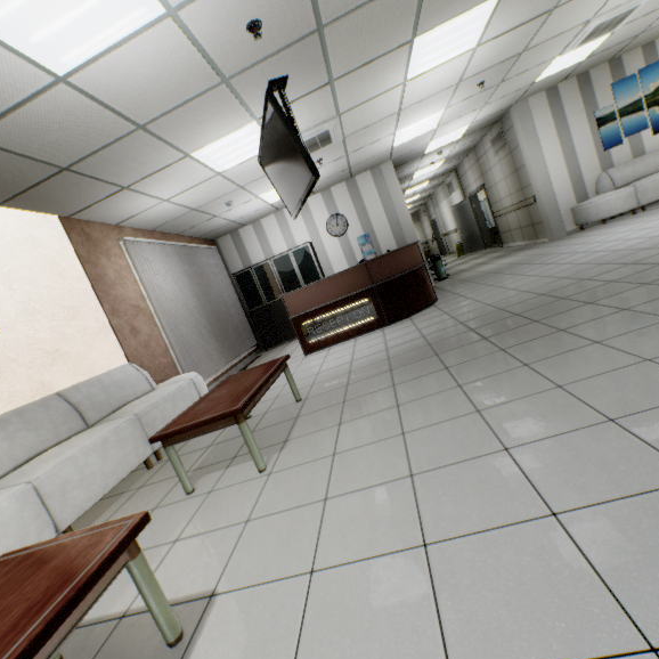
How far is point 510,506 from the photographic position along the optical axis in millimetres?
1502

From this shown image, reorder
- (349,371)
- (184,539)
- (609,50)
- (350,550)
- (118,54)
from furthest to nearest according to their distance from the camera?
(609,50) → (349,371) → (118,54) → (184,539) → (350,550)

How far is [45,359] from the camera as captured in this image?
3968 millimetres

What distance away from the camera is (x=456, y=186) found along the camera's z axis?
15133 mm

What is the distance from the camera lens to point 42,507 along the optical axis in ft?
8.38

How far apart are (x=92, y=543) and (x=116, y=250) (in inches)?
219

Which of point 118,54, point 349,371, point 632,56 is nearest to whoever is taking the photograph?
point 118,54

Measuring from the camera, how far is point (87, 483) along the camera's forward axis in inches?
115

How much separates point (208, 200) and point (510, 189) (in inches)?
329

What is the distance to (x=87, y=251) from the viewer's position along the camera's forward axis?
5158 millimetres

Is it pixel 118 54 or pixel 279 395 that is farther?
pixel 279 395

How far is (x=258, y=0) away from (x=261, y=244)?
281 inches

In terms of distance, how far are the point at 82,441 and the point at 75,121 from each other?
288 centimetres

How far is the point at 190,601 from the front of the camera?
164 centimetres

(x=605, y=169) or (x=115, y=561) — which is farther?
(x=605, y=169)

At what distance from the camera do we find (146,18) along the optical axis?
8.46 feet

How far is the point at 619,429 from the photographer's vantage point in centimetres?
171

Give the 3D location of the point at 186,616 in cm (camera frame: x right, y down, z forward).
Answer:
(-63, 127, 156)

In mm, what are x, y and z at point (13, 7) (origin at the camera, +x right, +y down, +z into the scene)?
(-1864, -1891, 2140)

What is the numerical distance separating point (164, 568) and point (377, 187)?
29.6 feet

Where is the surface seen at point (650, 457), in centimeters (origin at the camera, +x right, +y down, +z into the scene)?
(128, 52, 149)

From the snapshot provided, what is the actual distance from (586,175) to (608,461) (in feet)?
31.5
